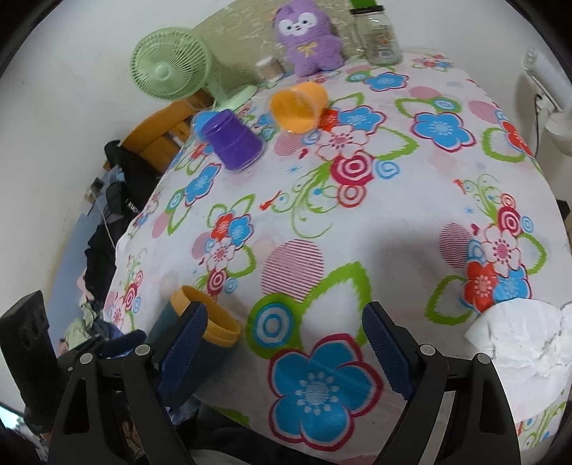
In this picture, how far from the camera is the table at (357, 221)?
As far as I can tell, the table at (357, 221) is 18.2 cm from the camera.
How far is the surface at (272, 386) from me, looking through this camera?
As far as I can tell, the surface at (272, 386) is 14.6 cm from the camera.
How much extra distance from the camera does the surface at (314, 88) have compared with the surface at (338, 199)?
The difference in camera distance, the surface at (314, 88) minus the surface at (338, 199), is 4.8 cm.
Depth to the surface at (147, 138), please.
The surface at (147, 138) lies at roughly 76.7 cm from the camera.
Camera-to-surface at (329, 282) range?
The distance between the lens and the surface at (329, 282) is 16.8 cm.
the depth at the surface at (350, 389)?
The surface at (350, 389) is at a depth of 12.2 cm.
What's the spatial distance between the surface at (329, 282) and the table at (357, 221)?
Straight-line distance, the surface at (329, 282) to the table at (357, 221): 5.8 cm.
